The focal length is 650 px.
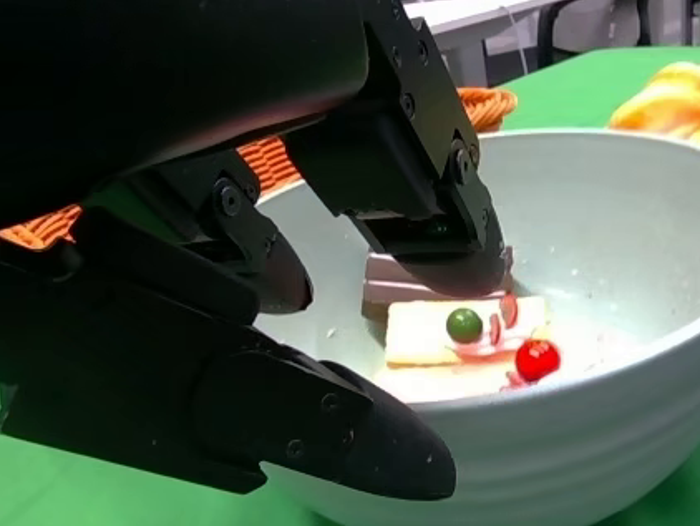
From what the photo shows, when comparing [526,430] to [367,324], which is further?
[367,324]

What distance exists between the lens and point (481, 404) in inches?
5.16

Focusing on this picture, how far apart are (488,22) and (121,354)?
129.7 centimetres

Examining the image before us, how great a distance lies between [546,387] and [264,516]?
6.07 inches

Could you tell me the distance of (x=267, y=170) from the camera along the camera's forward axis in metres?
0.482

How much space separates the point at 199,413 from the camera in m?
0.104

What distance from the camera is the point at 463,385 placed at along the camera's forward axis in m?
0.240

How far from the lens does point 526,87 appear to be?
74.2 centimetres

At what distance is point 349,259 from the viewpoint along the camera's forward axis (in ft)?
0.970

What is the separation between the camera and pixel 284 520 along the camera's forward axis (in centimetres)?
24.3

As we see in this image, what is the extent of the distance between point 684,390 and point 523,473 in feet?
0.133

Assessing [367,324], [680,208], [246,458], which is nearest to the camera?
[246,458]

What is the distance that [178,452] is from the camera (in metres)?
0.105

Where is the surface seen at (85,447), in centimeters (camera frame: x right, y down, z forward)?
(-4.0, 2.8, 9.9)

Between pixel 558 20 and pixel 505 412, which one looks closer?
pixel 505 412

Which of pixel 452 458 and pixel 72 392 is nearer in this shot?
pixel 72 392

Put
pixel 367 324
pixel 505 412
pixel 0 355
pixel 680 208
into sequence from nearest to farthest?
pixel 0 355 → pixel 505 412 → pixel 680 208 → pixel 367 324

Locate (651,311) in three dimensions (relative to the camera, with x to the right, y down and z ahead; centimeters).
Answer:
(11.6, 1.9, 24.5)

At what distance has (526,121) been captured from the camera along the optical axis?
0.623 meters

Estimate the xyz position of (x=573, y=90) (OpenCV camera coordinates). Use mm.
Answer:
(241, -186, 694)

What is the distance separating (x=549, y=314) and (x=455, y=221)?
114 millimetres

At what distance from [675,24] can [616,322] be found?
100.06 inches

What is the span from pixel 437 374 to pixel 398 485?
4.95 inches
